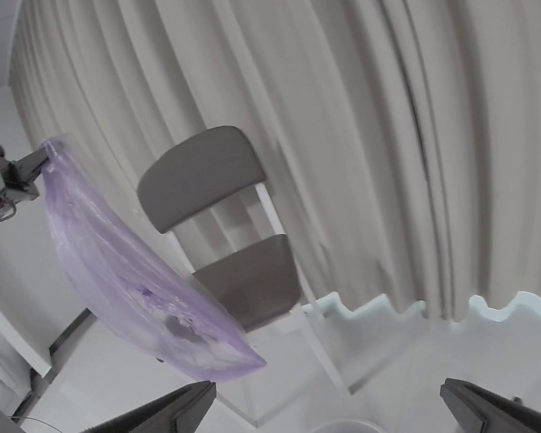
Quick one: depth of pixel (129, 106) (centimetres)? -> 107.3 cm
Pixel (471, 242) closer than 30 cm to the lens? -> nope
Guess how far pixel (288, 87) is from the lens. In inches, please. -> 25.4 in
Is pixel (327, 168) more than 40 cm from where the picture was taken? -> yep
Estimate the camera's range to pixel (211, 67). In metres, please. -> 0.749 m
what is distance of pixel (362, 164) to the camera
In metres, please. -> 0.605 m
